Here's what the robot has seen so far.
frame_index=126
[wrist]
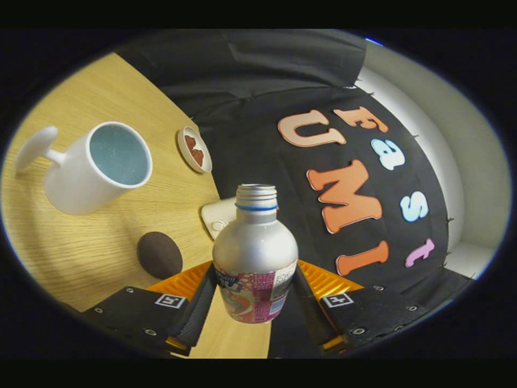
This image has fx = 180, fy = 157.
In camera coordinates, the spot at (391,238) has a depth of 28.1 in.
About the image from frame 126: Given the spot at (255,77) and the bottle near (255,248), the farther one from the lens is the spot at (255,77).
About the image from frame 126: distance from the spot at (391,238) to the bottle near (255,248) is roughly 38.0 in
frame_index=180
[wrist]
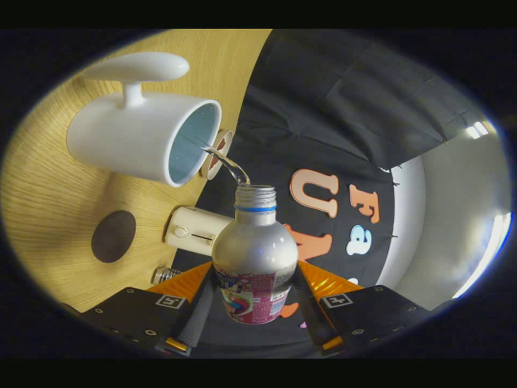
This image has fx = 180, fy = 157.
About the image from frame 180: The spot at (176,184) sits 5.1 in from the camera.
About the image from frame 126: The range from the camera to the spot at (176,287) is 3.5 in.
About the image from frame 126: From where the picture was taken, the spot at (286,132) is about 34.1 in away.
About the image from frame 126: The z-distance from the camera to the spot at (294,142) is 33.5 in.
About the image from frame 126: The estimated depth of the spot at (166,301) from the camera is 2.5 in.
